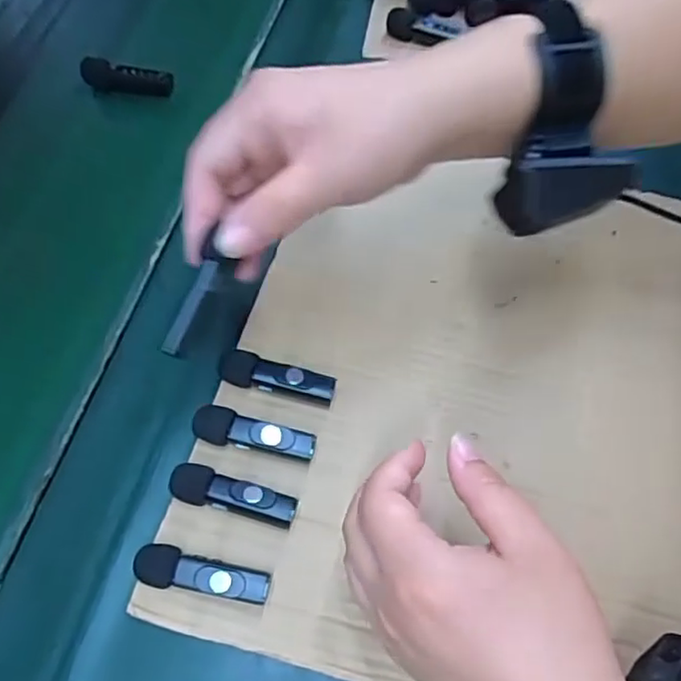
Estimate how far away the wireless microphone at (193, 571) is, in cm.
30.5
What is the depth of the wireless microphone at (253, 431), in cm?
33.7
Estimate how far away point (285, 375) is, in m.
0.341
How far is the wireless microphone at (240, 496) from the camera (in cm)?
32.3
